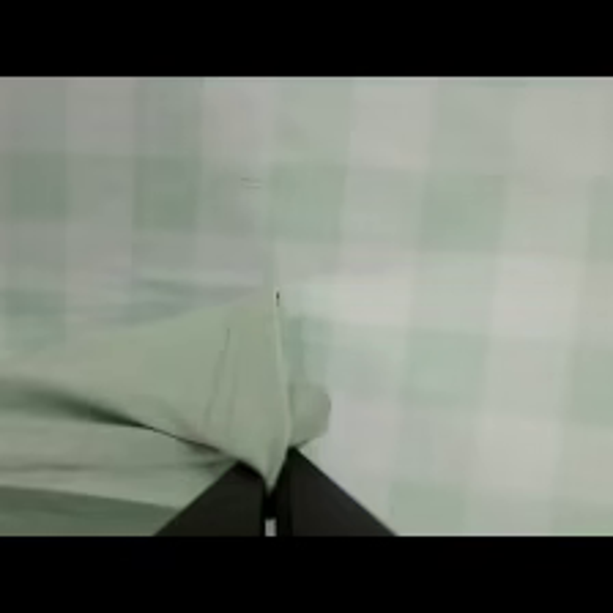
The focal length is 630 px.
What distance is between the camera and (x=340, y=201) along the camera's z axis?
12.89 inches

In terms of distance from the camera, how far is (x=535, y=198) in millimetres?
309

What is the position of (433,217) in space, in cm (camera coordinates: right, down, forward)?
(8.5, -6.3, 31.9)

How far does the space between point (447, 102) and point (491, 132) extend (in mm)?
27

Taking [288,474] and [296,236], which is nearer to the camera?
[288,474]

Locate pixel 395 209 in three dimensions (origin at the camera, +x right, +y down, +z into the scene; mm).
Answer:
(67, -68, 322)

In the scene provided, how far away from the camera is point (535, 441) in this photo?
322 millimetres

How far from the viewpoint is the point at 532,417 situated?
32.1 cm

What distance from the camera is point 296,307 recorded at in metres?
0.337

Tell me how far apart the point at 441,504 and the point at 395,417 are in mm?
53

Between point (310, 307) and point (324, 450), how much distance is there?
0.078 meters

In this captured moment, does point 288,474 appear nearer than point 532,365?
Yes

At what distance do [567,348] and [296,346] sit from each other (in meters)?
0.137

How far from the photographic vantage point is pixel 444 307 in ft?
1.060

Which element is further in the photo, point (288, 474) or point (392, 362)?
point (392, 362)

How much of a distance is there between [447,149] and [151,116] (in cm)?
16.0

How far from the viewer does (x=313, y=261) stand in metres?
0.333

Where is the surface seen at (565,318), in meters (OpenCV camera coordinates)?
(0.149, -0.011, 0.312)

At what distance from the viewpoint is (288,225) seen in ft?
1.096

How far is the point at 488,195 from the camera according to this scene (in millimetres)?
313

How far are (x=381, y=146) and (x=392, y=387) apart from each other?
12.5 cm
